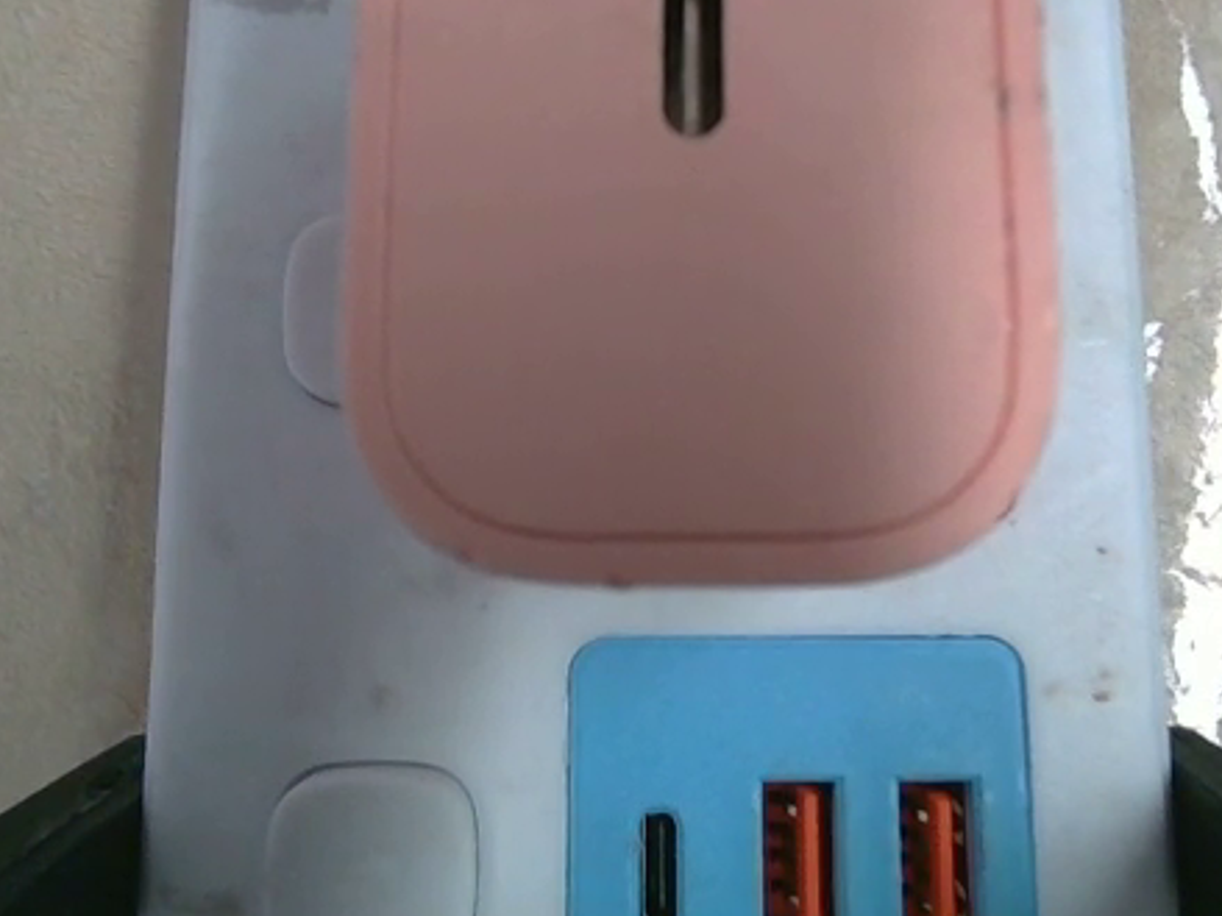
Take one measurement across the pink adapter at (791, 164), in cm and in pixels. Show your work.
Actual size ≈ 3.6 cm
Edges: (352, 164), (1048, 164)
Size in pixels = 1048 - 352 = 696 px
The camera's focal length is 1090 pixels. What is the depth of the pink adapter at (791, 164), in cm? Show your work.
Depth = focal length * actual size / size in pixels = 1090 * 3.6 / 696 = 5.6 cm
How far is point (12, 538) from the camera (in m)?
0.13
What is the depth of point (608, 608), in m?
0.08
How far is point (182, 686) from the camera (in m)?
0.08
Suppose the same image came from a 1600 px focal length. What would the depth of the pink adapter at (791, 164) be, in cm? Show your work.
Depth = focal length * actual size / size in pixels = 1600 * 3.6 / 696 = 8.3 cm
